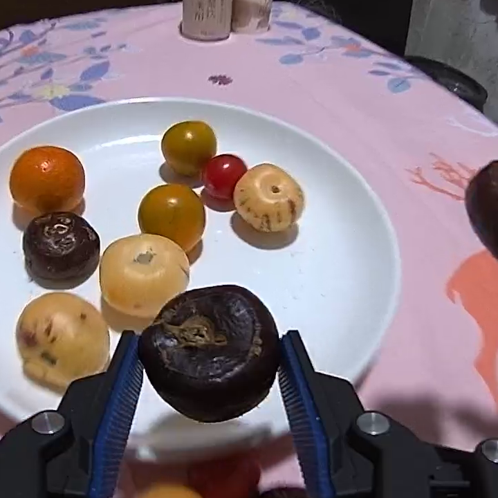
I'm curious, is the dark purple fruit at <210, 352> wider than 8.6 cm? (Y/N)
N

The white plate at <340, 261> doesn't move. Which direction in the frame, up or down, does the dark purple fruit at <210, 352> have to travel to reach it?
up

Which way does the white plate at <340, 261> need to move, left or right, to be horizontally centred in the photo?
left

Is the white plate at <340, 261> to the left or right of the dark purple fruit at <210, 352> in the image?
right

Does moving the dark purple fruit at <210, 352> to where the white plate at <340, 261> is mean moving it farther from the camera or closer to the camera?
farther

